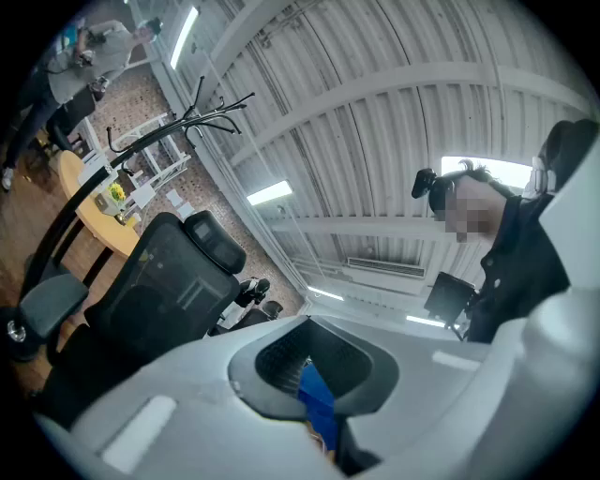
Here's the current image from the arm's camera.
> how far away is the spot at pixel (307, 230) from the camera in this shot
Answer in cm.
The camera is 269 cm from the spot at pixel (307, 230).
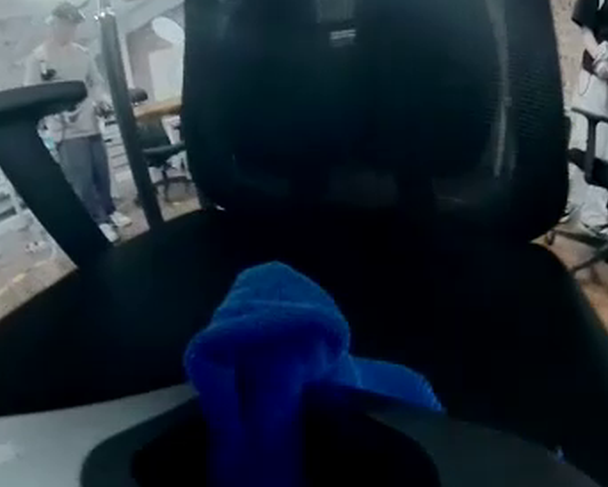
> how far away is the spot at pixel (216, 397) from the camera in this shot
Answer in cm.
The camera is 8 cm from the spot at pixel (216, 397).
